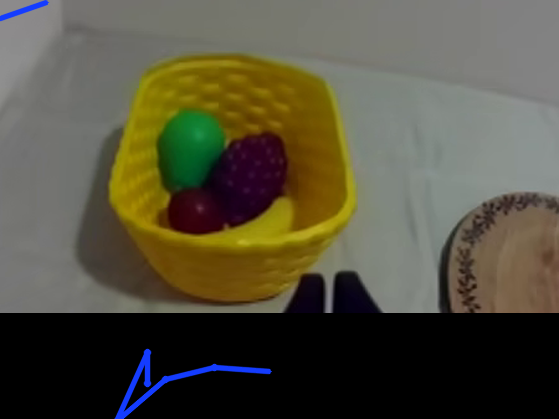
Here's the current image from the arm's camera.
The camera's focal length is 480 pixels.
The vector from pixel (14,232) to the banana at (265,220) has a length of 9.9 inches.
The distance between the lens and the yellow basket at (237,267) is 13.0 inches.
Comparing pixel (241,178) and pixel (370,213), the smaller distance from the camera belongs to pixel (241,178).
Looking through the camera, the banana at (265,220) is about 17.0 inches away.
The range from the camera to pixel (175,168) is 17.4 inches.
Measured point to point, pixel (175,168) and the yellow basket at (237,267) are 5.8 inches apart.
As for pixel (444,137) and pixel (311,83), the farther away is pixel (444,137).
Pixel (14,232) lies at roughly 16.6 inches from the camera.
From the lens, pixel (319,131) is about 17.6 inches away.
